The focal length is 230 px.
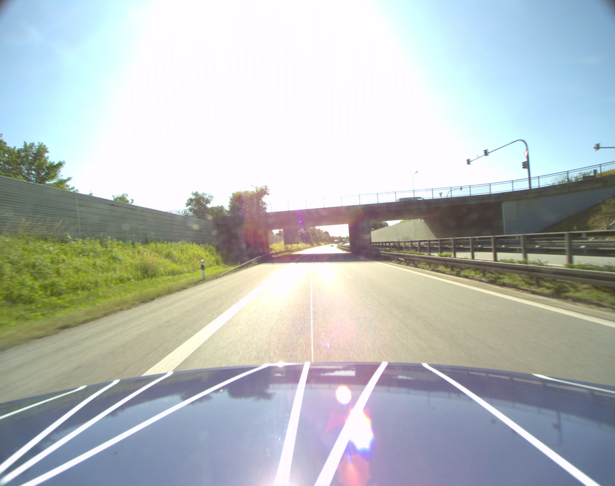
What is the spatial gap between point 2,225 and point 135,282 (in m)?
4.91

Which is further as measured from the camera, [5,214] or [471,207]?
[471,207]

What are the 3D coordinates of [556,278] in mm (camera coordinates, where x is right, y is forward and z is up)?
(6141, 5600, -875)

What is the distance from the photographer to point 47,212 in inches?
417

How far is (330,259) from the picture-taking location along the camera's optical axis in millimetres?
24999

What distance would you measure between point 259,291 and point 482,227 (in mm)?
32906

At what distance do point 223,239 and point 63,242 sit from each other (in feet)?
61.7

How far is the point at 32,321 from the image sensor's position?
20.2 ft

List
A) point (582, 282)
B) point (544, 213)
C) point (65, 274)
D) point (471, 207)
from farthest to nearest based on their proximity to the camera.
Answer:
point (471, 207), point (544, 213), point (65, 274), point (582, 282)

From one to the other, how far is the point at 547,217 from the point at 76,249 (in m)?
39.2

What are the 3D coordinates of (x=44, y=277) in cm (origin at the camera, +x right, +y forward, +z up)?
(-929, 804, -123)

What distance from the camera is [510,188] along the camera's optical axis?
84.7ft

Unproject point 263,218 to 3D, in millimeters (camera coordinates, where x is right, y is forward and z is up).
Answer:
(-5270, 27668, 2989)

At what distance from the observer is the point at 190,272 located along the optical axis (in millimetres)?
15582

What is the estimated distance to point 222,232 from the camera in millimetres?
29768

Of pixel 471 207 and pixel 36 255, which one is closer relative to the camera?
pixel 36 255

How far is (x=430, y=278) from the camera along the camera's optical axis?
10.4 m

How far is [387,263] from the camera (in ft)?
61.1

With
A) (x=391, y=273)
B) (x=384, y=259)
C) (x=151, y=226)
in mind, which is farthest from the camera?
(x=384, y=259)

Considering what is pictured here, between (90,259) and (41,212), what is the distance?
2.85 metres

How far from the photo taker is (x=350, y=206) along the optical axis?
89.0 feet

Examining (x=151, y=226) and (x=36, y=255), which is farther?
(x=151, y=226)

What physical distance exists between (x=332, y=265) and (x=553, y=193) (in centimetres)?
2569
